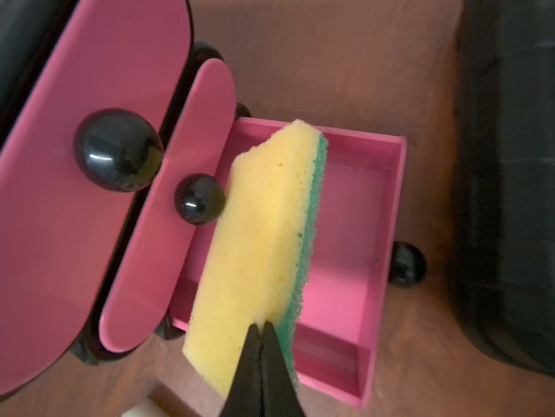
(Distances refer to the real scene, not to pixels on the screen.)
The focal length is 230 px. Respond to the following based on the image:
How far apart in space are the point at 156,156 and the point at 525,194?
0.576ft

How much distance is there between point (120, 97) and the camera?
0.095 m

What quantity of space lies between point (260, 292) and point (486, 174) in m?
0.149

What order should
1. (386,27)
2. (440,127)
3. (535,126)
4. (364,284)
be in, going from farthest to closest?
(386,27)
(440,127)
(364,284)
(535,126)

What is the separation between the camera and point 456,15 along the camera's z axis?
24.1 centimetres

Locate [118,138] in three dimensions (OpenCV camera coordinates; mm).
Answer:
(-61, -25, 84)

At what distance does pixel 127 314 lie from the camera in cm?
12.1

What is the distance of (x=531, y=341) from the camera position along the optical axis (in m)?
0.111

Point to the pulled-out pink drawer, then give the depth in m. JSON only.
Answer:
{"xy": [351, 229], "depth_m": 0.208}

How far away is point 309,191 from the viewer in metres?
0.106

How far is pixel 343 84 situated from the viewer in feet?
0.814

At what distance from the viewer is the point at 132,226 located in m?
0.116

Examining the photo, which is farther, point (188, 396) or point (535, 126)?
point (188, 396)

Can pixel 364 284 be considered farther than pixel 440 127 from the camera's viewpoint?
No

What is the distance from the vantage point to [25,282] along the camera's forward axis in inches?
3.01

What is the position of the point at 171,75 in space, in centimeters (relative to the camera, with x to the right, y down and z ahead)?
(-5.5, -6.4, 11.6)

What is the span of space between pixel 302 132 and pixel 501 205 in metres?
0.114

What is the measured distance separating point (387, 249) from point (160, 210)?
0.144m
